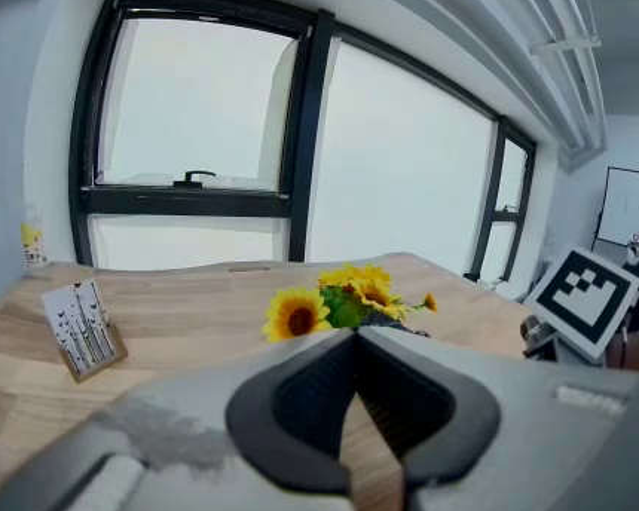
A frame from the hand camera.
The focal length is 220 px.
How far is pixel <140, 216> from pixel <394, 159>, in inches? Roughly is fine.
49 in.
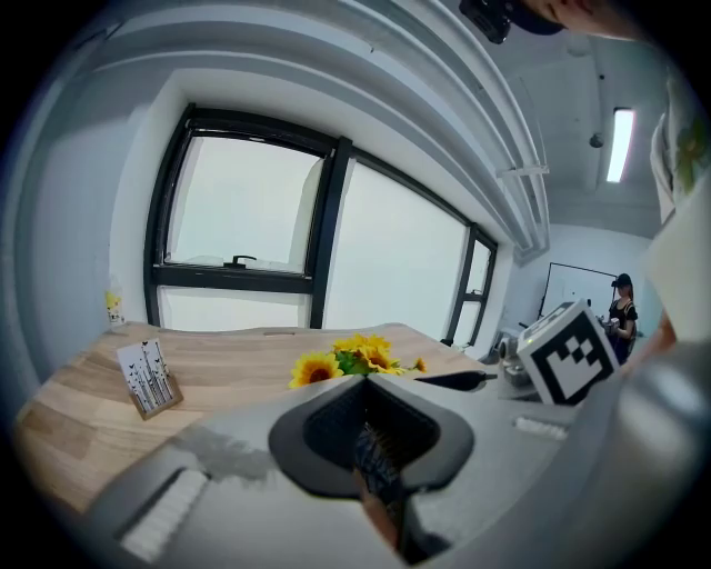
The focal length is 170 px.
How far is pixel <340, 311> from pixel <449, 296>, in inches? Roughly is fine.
52 in.
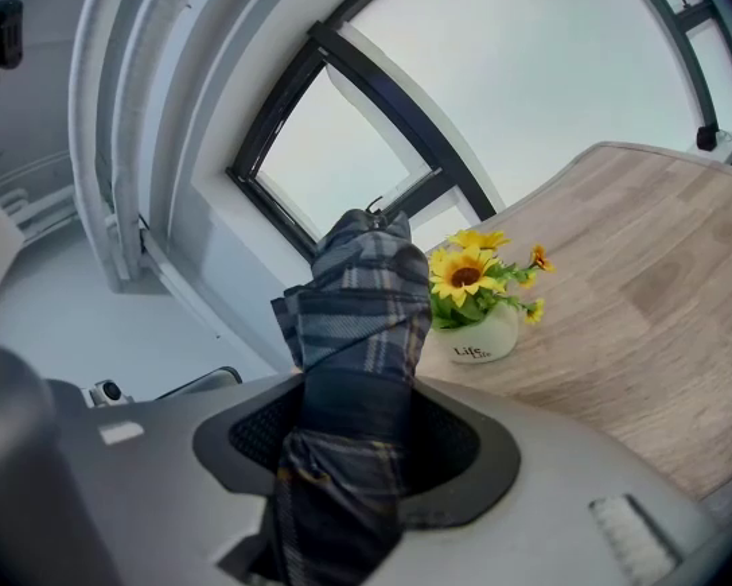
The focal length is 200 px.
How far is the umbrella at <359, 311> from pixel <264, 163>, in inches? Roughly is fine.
51 in.
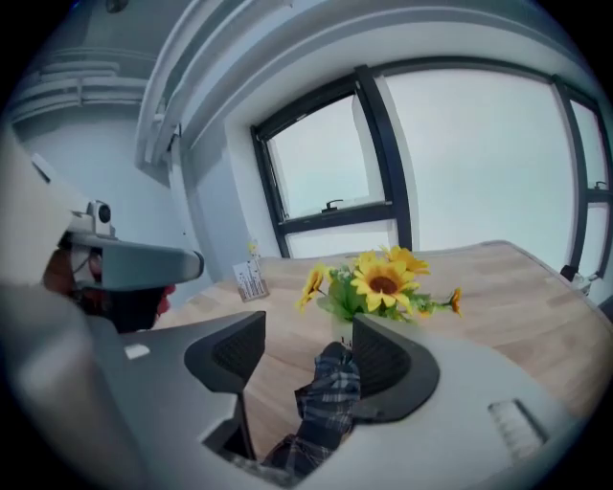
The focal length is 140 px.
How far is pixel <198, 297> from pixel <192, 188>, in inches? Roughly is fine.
48 in.
